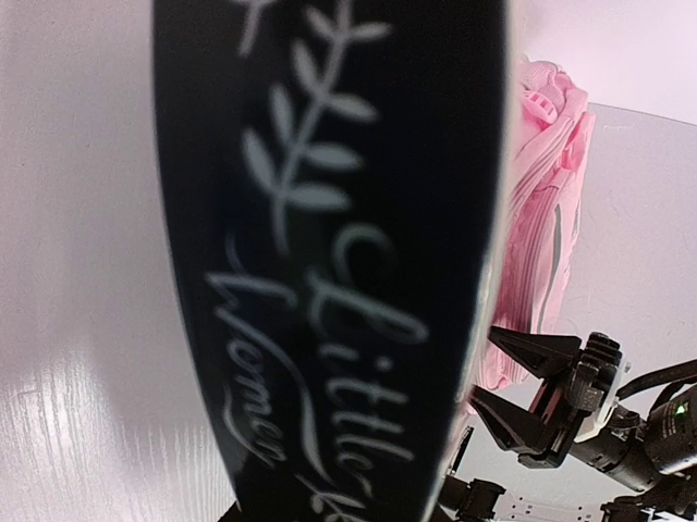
Q1. Estimate the distance between the camera and the surface at column 43, row 200. Answer in inches.
A1. approx. 3.0 inches

Q2. Estimate the camera's range to the surface at column 171, row 444. Answer in inches.
A2. approx. 4.9 inches

Q3. depth of the bag near column 538, row 207
Answer in inches.
A3. approx. 9.6 inches

Q4. How far into the scene is the surface at column 97, row 191, counting from the camera (inches)?
A4. approx. 3.5 inches

Q5. What's nearer the camera in this picture, the surface at column 173, row 461 or the surface at column 497, row 498?
A5. the surface at column 173, row 461

